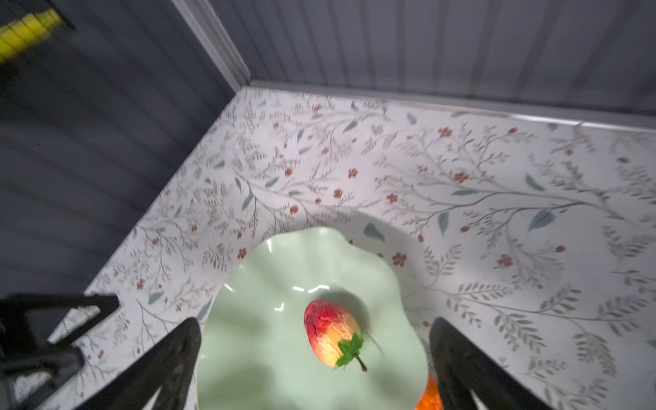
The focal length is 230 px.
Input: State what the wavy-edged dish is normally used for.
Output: Holding or serving food
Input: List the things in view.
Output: Pale green dish, red and yellow fruit, patterned tablecloth, dark gripper fingers, partly hidden orange object, blurry yellow object
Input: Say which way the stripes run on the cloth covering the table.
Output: The cloth isn't striped; it has a pattern of leaves, branches and small flowers.
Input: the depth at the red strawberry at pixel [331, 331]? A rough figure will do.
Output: 23 cm.
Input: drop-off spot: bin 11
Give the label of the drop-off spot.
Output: bin 11
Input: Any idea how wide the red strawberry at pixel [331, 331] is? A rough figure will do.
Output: 5 cm.
